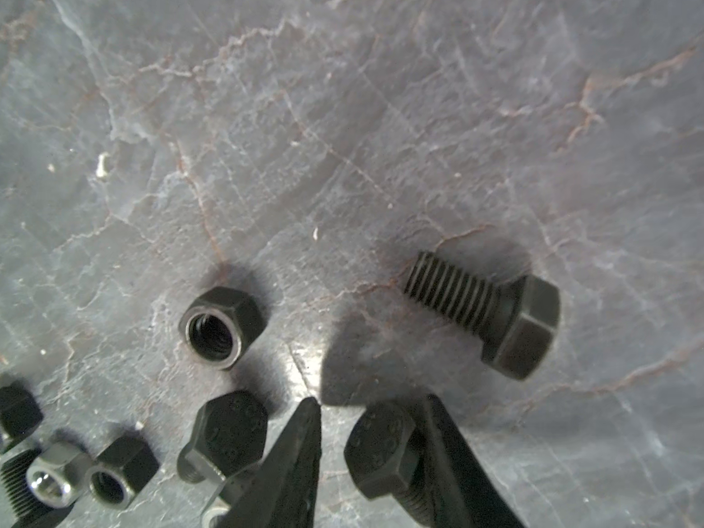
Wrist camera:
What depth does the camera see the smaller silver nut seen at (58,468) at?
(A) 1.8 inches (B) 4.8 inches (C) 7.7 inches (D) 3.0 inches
(B) 4.8 inches
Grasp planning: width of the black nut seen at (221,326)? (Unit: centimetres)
2.0 centimetres
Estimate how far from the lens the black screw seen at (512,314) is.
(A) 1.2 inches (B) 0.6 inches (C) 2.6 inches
(C) 2.6 inches
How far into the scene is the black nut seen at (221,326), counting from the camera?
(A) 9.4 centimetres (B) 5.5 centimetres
(A) 9.4 centimetres
